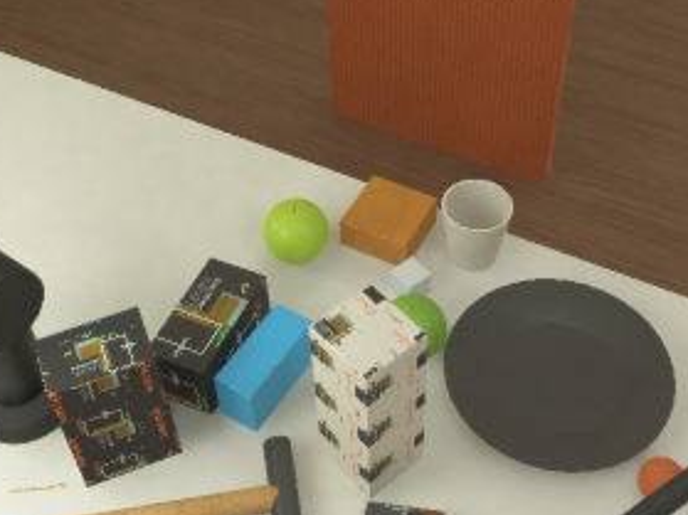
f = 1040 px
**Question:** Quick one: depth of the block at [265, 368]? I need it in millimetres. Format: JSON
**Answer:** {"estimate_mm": 993}

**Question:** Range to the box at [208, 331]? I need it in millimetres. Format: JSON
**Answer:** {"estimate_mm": 1008}

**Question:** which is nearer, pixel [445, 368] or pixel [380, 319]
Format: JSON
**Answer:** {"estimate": "pixel [380, 319]"}

